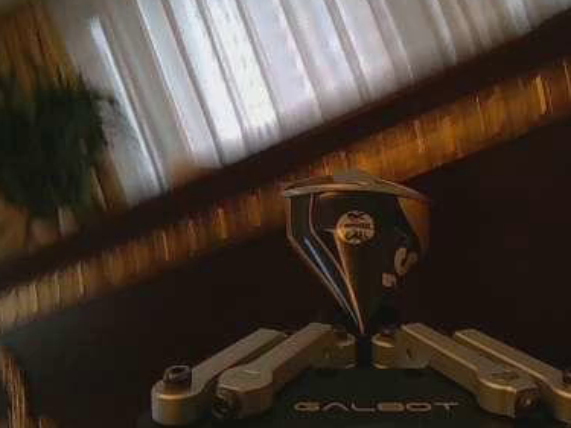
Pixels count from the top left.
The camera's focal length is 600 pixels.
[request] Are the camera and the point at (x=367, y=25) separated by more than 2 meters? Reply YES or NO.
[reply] YES
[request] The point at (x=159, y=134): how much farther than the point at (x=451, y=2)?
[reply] Roughly 0.63 meters.
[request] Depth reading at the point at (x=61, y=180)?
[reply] 2.40 meters.
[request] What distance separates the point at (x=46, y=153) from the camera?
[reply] I'd estimate 2.34 meters.
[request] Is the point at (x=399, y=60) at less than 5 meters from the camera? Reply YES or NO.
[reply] YES
